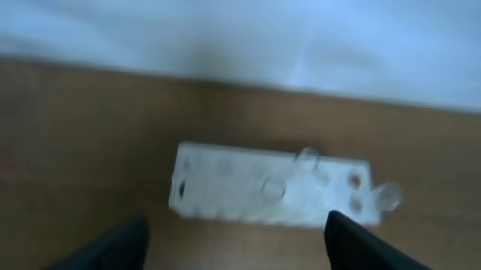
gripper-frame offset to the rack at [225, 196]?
left: 1.3 centimeters / down: 6.9 centimeters / forward: 9.9 centimeters
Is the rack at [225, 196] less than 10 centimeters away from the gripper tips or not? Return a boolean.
false
